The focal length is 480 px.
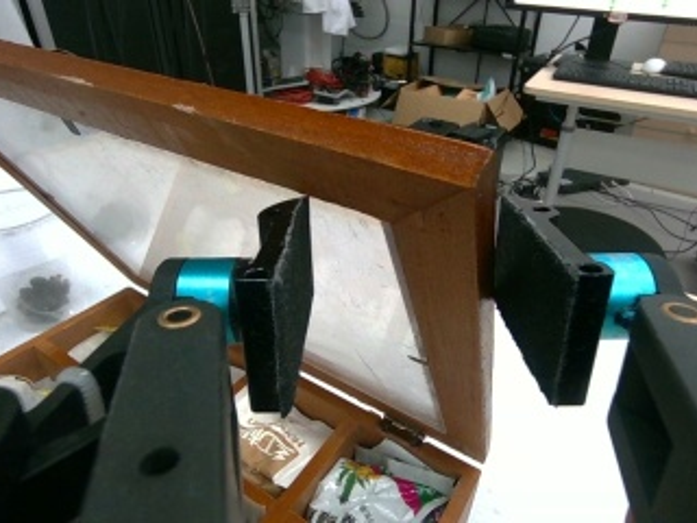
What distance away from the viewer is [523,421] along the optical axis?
30.2 centimetres

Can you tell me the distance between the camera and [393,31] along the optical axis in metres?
3.153

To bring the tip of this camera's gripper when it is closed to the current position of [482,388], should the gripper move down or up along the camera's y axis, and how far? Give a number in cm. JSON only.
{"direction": "down", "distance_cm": 3.7}

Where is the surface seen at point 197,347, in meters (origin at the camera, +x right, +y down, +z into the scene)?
(-0.021, 0.012, 0.067)

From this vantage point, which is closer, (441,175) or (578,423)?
(441,175)

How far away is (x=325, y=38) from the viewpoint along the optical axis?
3053mm

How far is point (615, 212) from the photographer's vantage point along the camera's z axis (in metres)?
1.998

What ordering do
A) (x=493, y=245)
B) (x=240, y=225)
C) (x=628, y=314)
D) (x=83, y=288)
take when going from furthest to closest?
(x=83, y=288), (x=240, y=225), (x=493, y=245), (x=628, y=314)

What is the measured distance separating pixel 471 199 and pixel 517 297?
2.6cm

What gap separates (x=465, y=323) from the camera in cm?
12.5

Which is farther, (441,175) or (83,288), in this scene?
(83,288)

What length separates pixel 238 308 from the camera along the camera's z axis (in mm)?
81

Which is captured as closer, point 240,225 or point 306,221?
point 306,221

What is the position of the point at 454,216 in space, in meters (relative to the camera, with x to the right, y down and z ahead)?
(0.021, -0.009, 0.094)

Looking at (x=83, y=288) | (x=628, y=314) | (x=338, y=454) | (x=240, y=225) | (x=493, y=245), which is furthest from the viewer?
(x=83, y=288)

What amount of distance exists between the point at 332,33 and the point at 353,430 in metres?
3.156

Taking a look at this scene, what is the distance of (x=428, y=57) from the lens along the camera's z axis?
10.319 ft

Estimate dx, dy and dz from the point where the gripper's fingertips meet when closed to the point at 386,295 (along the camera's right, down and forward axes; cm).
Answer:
(-0.1, 0.4, 3.4)

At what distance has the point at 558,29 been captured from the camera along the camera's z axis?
251.8cm

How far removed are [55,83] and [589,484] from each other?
1.062 feet

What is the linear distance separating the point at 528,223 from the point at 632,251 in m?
0.968

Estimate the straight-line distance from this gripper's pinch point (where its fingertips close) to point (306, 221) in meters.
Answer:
0.028

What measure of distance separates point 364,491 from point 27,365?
0.211 m

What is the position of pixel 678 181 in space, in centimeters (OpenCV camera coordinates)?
(112.3, -27.1, 156.0)

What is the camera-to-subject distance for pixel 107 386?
0.241 ft

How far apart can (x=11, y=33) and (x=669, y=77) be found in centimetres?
204.4

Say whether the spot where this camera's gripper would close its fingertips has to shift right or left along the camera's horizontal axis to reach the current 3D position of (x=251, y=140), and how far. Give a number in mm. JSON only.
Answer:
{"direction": "left", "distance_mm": 38}
